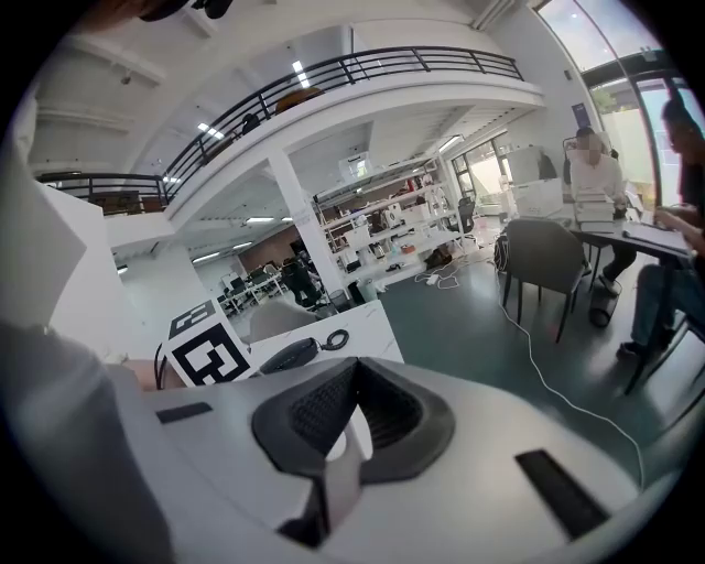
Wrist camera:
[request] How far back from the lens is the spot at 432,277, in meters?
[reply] 2.137 meters.
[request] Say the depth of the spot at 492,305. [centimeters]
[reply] 126.2 centimeters.
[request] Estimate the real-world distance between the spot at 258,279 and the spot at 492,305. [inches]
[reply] 235.4 inches.
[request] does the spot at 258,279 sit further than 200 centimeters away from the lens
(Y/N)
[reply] Y.
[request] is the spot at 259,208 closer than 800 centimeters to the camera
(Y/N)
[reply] Y.
